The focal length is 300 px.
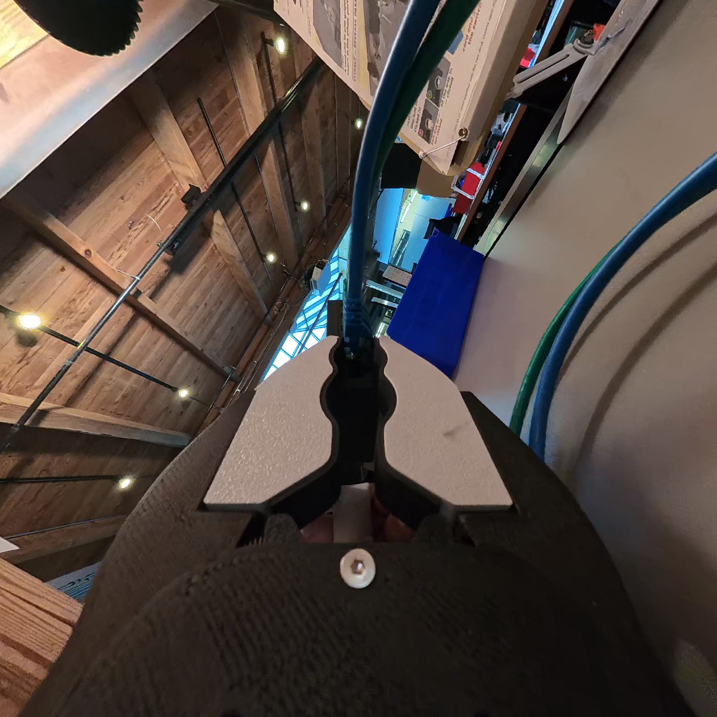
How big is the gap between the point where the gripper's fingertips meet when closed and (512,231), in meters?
0.372

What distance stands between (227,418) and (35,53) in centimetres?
245.4

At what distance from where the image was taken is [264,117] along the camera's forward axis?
3460 millimetres

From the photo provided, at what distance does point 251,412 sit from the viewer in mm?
86

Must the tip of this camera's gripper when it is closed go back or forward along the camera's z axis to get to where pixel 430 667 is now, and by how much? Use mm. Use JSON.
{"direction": "back", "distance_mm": 104}

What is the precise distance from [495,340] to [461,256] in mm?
287

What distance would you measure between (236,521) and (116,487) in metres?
5.184

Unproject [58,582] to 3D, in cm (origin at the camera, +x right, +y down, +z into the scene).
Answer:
(-341.0, 254.9, 341.9)

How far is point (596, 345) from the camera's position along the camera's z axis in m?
0.138

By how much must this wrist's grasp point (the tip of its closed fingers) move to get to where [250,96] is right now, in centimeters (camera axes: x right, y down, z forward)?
(-119.4, -287.0, 316.5)

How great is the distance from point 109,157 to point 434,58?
3.440 metres

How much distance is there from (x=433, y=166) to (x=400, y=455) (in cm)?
43.5

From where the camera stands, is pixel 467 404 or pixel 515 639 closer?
pixel 515 639

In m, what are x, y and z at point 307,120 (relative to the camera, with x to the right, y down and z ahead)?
(-0.777, -3.649, 4.618)

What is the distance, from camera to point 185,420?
15.931 feet

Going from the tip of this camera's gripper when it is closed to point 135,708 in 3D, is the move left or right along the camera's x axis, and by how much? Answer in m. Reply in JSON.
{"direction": "left", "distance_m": 0.028}

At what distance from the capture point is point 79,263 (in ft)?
8.043

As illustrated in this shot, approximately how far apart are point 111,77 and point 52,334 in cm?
202.4

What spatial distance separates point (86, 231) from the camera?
2458 millimetres

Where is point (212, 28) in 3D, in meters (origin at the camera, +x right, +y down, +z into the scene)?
(-1.351, -3.054, 2.787)

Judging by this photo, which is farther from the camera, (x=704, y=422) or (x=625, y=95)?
(x=625, y=95)

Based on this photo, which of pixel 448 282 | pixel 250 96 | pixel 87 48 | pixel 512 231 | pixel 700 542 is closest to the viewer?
pixel 700 542

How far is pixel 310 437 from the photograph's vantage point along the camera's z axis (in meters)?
0.079

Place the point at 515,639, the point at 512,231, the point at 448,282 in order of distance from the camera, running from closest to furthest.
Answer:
the point at 515,639 < the point at 512,231 < the point at 448,282

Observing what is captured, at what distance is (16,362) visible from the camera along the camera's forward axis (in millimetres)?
2335

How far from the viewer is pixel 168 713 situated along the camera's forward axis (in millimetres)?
37

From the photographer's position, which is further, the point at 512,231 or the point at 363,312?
the point at 512,231
